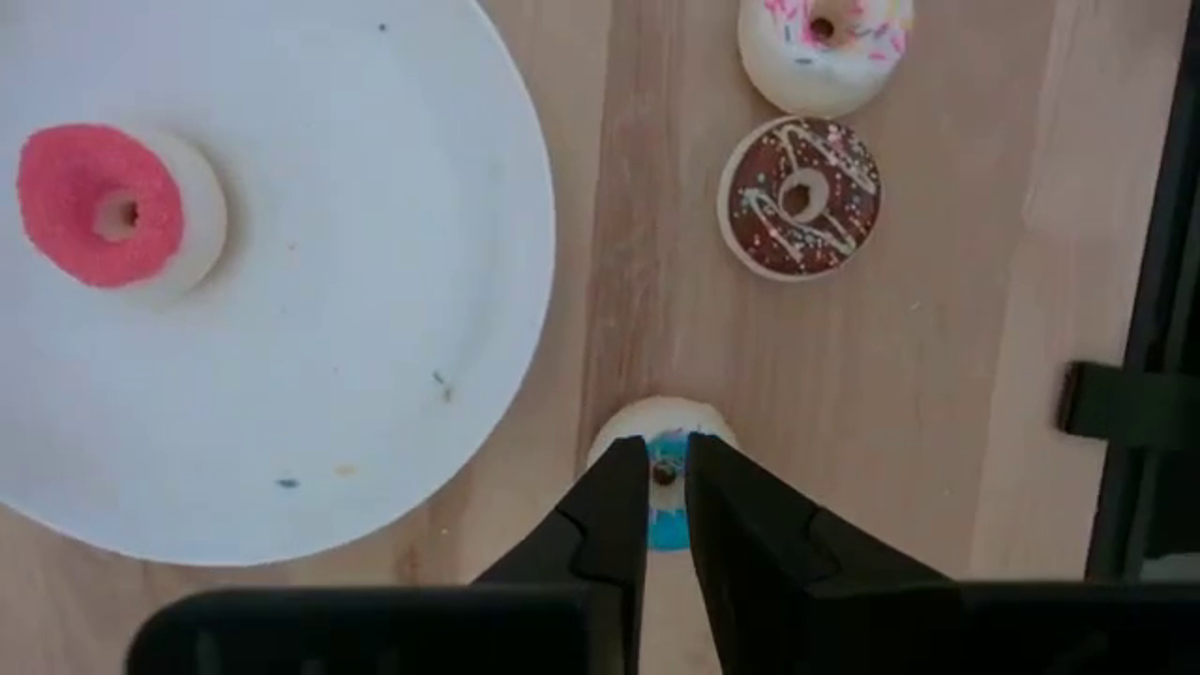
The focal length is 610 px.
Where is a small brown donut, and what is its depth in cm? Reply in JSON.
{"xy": [801, 186], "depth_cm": 18.3}
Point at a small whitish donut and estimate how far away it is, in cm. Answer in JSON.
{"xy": [822, 45], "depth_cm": 17.2}
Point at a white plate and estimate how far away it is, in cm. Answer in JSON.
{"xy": [235, 424], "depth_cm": 18.2}
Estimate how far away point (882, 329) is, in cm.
20.0
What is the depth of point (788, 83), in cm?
17.4
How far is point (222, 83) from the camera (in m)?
0.174
